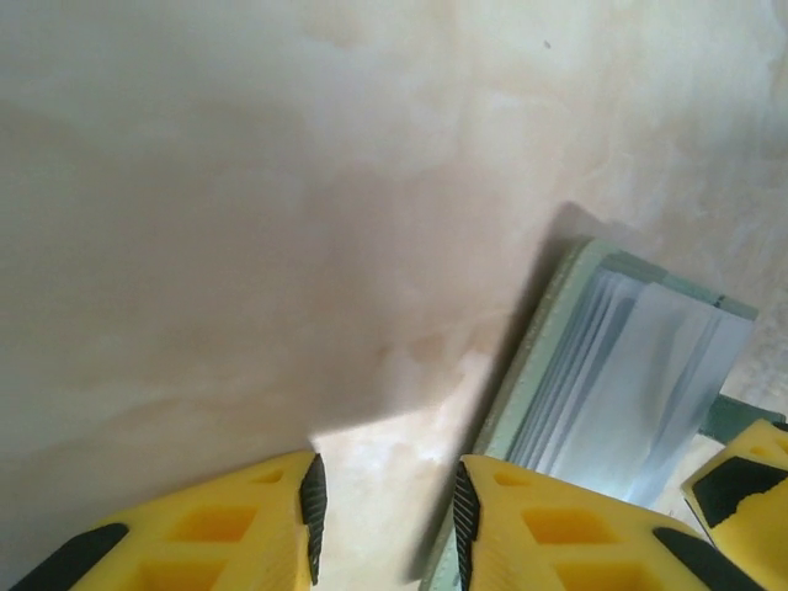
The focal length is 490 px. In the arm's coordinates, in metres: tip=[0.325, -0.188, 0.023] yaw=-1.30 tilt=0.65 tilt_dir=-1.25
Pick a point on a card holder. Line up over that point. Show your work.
Card holder: at (548, 357)
Spot straight below the gripper: (365, 451)
Offset right in the image ≈ 0.046 m
Offset up in the image ≈ 0.011 m
Image right, in the arm's axes = (cos(yaw), sin(yaw)) = (cos(-1.30), sin(-1.30)) = (0.267, -0.964)
Image up, in the arm's axes = (-sin(yaw), cos(yaw)) = (0.964, 0.267)
Move = offset right × image right + offset up × image up = 0.046 × (0.267, -0.964) + 0.011 × (0.964, 0.267) = (0.023, -0.041) m
Target = tip + move = (0.325, -0.188) + (0.023, -0.041) = (0.348, -0.229) m
Distance to move = √(0.023² + (-0.041)²) = 0.047 m
Lined up already (within 0.02 m)? 0.047 ≥ 0.02, so no
